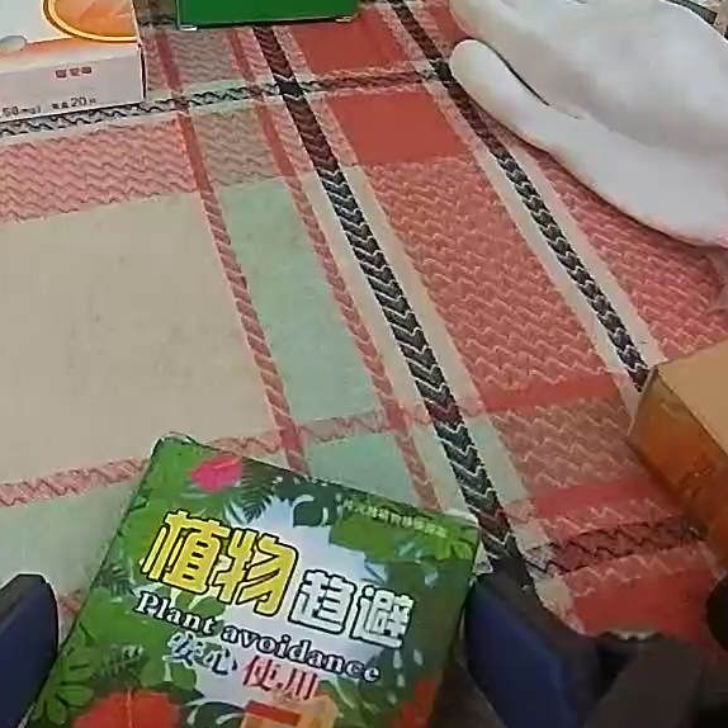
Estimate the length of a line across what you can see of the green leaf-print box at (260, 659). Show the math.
Real span ≈ 5.9 cm
Edges: (80, 606), (434, 711)
Apparent span = √((434 − 80)² + (711 − 606)²) = 369 px
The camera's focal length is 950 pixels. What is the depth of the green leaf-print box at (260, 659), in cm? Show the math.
Depth = focal length × real span / apparent span = 950 × 5.9 / 369 = 15.2 cm
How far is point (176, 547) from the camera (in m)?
0.155
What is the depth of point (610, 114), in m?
0.248
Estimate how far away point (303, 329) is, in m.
0.211
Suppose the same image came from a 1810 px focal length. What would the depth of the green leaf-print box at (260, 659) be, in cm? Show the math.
Depth = focal length × real span / apparent span = 1810 × 5.9 / 369 = 28.9 cm
